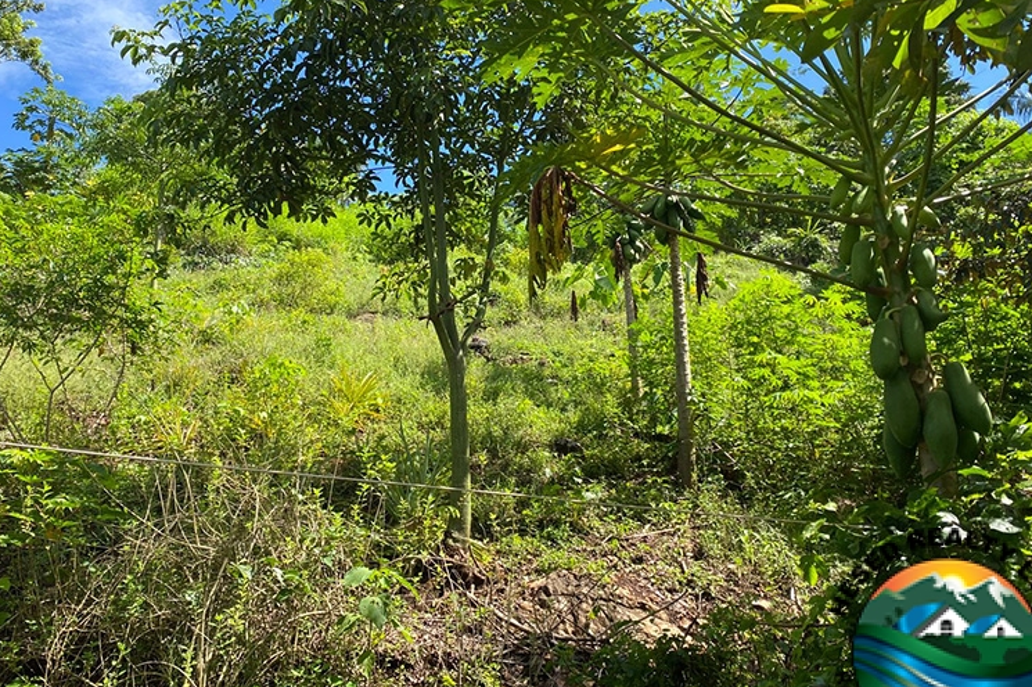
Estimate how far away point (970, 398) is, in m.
1.48
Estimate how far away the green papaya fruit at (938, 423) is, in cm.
146.9
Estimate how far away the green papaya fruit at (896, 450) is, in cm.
163.1
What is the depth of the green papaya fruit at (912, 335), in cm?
152.5
